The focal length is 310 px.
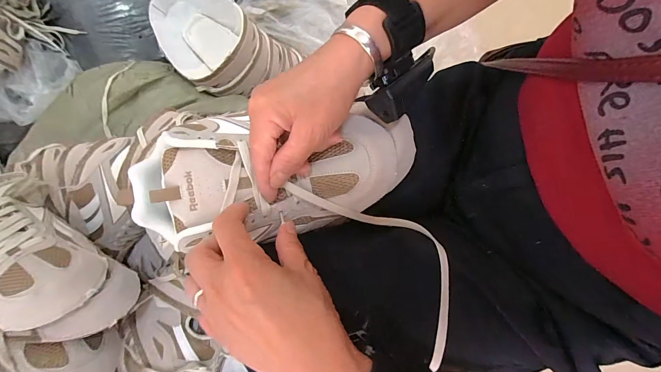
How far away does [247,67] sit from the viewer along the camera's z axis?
558 mm

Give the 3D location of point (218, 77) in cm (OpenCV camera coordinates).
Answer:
(-20.1, -19.4, 56.0)

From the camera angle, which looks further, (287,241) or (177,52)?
(177,52)

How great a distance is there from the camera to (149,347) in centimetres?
39.1

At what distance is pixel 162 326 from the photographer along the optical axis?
39.2cm

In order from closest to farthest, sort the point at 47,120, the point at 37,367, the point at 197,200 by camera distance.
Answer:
the point at 197,200 → the point at 37,367 → the point at 47,120

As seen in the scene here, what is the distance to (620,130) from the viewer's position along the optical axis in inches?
6.29

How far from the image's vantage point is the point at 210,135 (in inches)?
11.07

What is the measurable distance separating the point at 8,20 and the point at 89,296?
28.84 inches

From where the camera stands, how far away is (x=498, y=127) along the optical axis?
31.2 cm

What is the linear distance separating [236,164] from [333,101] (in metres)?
0.108

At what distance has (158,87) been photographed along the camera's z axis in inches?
22.48

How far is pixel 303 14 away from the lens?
0.765 m

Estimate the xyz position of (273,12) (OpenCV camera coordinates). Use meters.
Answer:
(-0.140, -0.426, 0.766)

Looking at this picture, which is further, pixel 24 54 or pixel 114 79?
pixel 24 54

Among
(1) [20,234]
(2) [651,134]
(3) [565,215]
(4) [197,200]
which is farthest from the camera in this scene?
(1) [20,234]

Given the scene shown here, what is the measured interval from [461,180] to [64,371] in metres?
0.438

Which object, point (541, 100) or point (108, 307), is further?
point (108, 307)

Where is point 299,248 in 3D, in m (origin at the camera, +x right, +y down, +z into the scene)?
(-0.024, 0.049, 0.247)

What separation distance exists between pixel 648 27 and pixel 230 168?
0.903 ft

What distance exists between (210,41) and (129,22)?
256 millimetres

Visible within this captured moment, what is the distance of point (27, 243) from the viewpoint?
0.335 meters

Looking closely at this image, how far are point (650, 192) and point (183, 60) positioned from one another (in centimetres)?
66.8
